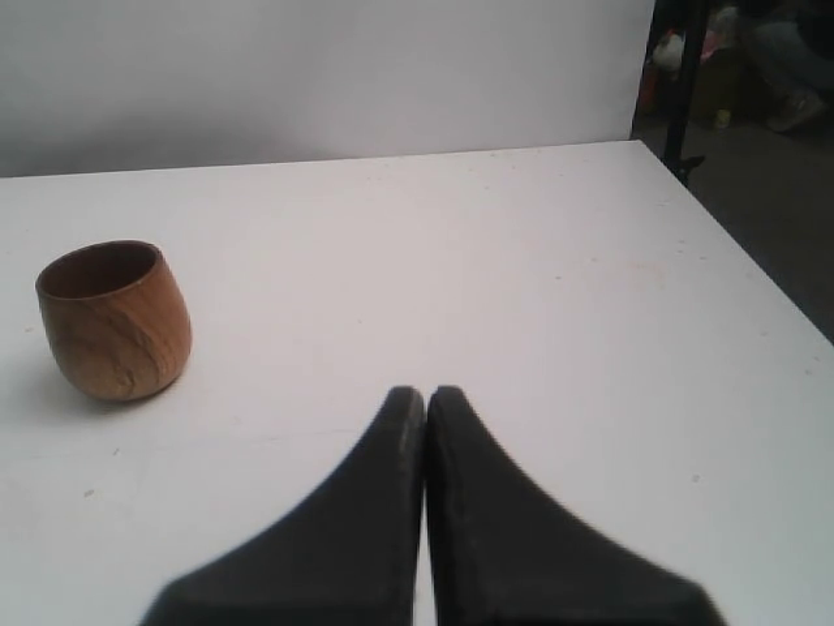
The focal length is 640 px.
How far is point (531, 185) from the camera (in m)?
0.636
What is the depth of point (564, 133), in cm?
71.7
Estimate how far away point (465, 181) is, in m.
0.648
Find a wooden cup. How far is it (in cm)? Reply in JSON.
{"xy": [114, 313], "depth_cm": 34.7}
